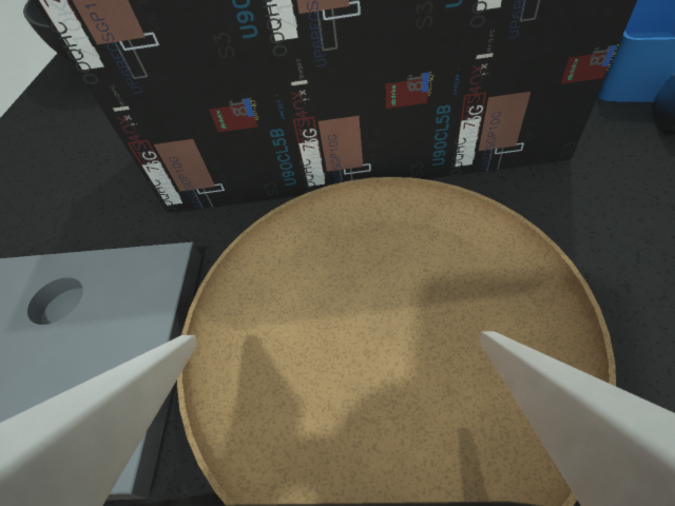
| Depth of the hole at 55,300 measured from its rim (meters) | 0.009 |
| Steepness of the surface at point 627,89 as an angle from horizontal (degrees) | 90 |
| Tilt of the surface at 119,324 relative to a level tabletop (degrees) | 0 |
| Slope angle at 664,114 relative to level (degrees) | 90 |
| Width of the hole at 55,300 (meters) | 0.024 |
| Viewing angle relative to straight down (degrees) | 38 |
